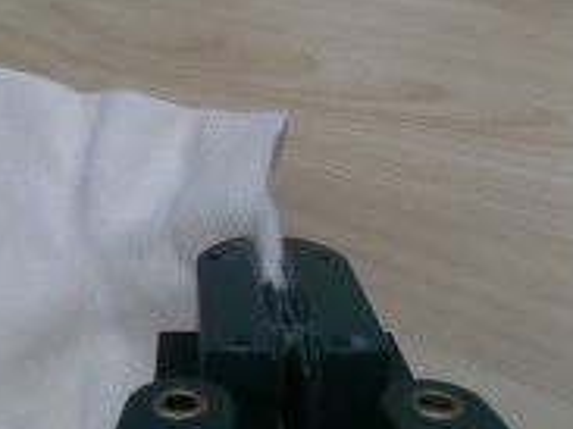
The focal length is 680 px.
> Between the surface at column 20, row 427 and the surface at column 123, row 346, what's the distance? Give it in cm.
Approximately 2.7 centimetres.
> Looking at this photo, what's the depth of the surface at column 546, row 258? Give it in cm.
Approximately 19.7 centimetres.
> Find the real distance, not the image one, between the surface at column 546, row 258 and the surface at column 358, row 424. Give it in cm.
Approximately 13.6 centimetres.
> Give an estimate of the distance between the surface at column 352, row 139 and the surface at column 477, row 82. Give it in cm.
Approximately 4.8 centimetres.
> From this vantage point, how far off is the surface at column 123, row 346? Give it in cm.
Approximately 12.5 centimetres.
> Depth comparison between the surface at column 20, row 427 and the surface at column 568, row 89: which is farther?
The surface at column 568, row 89.
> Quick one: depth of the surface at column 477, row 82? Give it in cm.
Approximately 24.5 centimetres.
